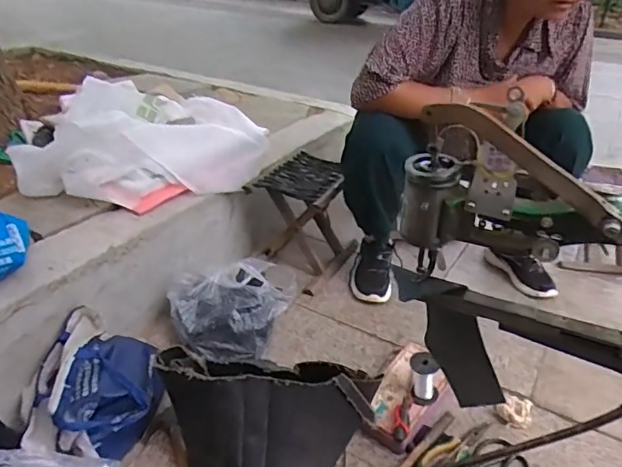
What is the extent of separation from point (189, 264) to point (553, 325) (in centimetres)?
97.6

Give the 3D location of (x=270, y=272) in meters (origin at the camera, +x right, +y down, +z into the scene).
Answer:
(-0.104, 0.100, 1.319)

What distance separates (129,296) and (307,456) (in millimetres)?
601

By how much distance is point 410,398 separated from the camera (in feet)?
3.399

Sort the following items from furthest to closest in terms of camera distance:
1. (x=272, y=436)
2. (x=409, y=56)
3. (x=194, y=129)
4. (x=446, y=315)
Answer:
(x=194, y=129)
(x=409, y=56)
(x=272, y=436)
(x=446, y=315)

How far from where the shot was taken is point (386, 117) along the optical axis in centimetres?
112.3

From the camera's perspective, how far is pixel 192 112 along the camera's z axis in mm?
1580

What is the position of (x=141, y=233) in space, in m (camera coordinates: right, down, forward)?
(-0.397, 0.001, 1.199)

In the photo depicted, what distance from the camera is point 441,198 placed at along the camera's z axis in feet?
1.837

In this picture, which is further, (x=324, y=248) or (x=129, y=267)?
(x=324, y=248)

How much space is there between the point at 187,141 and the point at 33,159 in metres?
0.362

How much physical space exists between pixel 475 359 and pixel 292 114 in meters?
1.471

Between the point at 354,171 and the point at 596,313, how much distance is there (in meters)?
0.774

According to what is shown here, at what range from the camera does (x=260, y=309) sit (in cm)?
119.0

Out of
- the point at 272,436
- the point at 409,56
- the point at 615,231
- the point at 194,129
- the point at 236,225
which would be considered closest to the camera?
the point at 615,231

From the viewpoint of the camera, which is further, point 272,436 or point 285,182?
point 285,182

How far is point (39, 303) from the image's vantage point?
102.6cm

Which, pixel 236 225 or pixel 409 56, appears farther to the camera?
pixel 236 225

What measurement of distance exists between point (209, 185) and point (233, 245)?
0.642ft

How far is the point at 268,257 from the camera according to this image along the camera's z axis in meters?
1.560

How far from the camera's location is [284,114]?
2026 millimetres

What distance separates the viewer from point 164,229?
4.097 ft

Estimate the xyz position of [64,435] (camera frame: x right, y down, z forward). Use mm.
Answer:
(-451, 369, 932)
